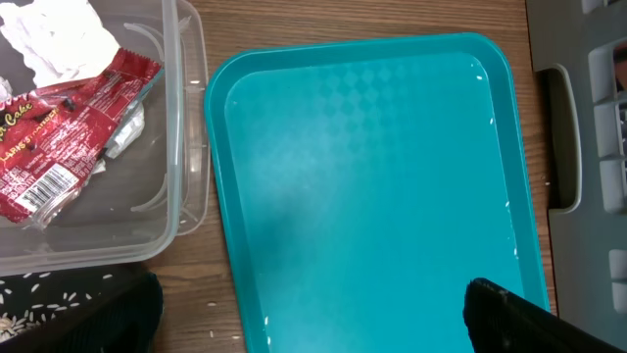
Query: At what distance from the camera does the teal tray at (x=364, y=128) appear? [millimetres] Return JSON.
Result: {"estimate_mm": 296}
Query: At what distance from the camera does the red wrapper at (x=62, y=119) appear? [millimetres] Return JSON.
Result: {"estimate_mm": 201}
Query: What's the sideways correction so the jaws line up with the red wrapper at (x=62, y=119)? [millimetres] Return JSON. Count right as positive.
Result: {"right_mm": -160}
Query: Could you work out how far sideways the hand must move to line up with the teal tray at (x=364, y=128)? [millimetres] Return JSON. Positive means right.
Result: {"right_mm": 47}
